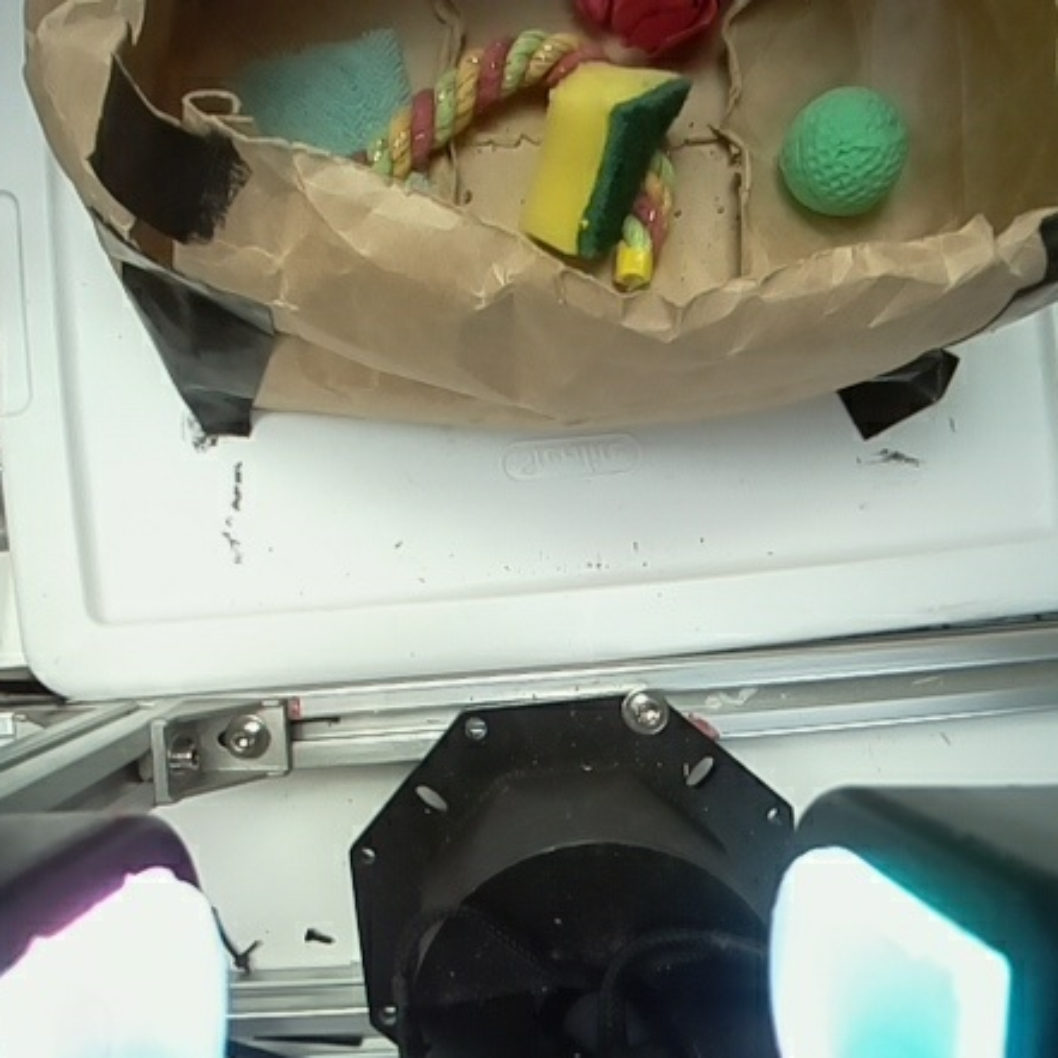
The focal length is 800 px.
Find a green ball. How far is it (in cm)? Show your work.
Pixel: (845, 145)
Opposite edges: (816, 209), (875, 91)
Size in the image = √((875 − 816)² + (209 − 91)²) = 132 px
True size ≈ 4.2 cm
Distance from the camera = focal length × true size / size in the image = 800 × 4.2 / 132 = 25.5 cm
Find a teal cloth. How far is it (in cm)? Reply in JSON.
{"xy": [332, 97], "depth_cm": 27.7}
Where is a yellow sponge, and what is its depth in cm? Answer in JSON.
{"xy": [610, 113], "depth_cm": 23.3}
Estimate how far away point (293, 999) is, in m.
0.31
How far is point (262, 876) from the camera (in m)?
0.31
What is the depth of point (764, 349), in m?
0.17
